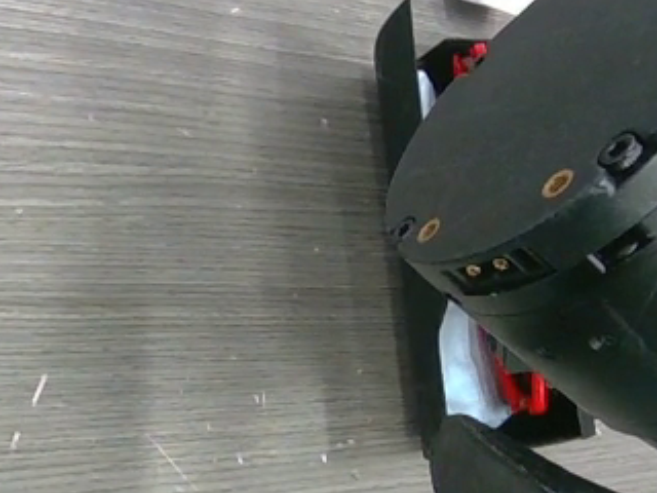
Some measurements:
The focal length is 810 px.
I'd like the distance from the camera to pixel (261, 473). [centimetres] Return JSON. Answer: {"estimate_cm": 27.3}
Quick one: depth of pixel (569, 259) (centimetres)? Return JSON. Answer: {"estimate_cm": 9.9}
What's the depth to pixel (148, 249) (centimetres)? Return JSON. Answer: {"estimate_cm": 27.0}
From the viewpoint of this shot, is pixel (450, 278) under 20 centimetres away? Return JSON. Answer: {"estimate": true}
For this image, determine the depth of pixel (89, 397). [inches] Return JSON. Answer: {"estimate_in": 9.7}
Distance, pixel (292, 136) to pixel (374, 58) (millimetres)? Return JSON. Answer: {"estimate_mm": 48}
